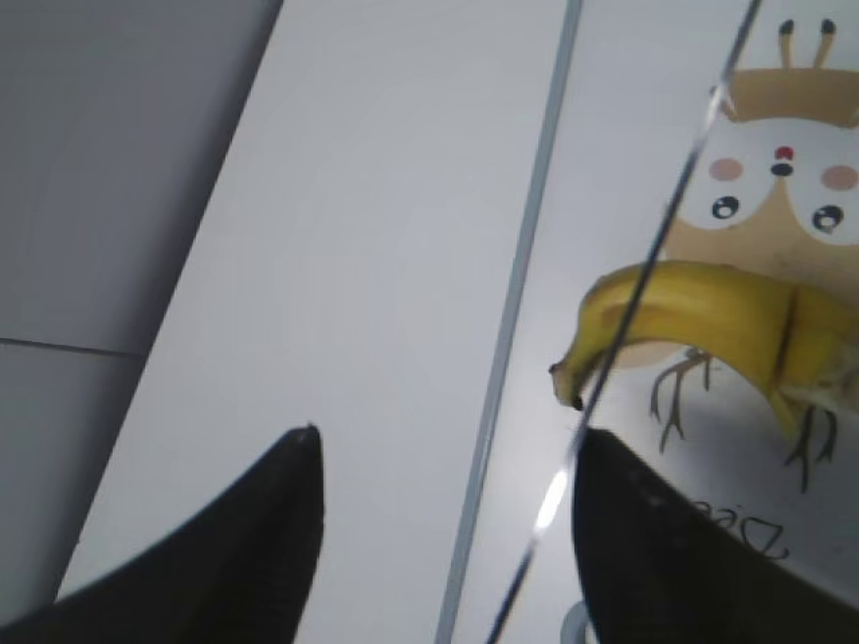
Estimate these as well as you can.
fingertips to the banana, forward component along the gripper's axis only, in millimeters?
132 mm.
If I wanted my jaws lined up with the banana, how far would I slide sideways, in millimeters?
Right by 130 mm.
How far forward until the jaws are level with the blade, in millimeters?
158 mm.
